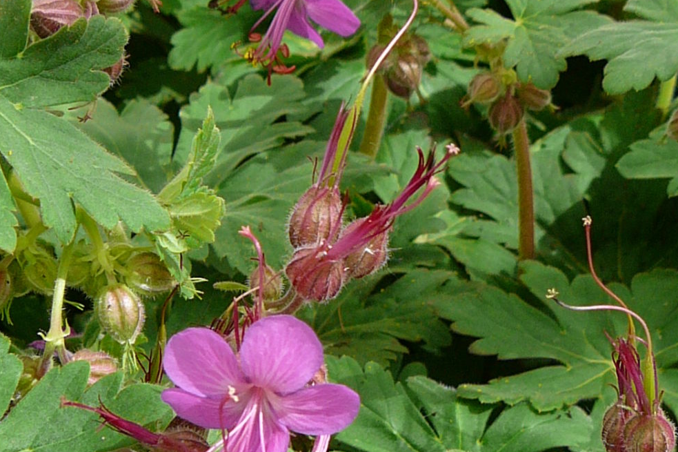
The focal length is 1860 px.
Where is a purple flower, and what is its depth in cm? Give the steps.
Location: (255, 394)
Edge pixels: (164, 367), (352, 420)
Size in the image = sqrt((352 - 164)^2 + (420 - 367)^2) = 195 px
True size ≈ 2.6 cm
Distance from the camera = focal length * true size / size in the image = 1860 * 2.6 / 195 = 24.8 cm
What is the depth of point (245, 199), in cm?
34.2
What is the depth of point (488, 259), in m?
0.368
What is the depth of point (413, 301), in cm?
35.6
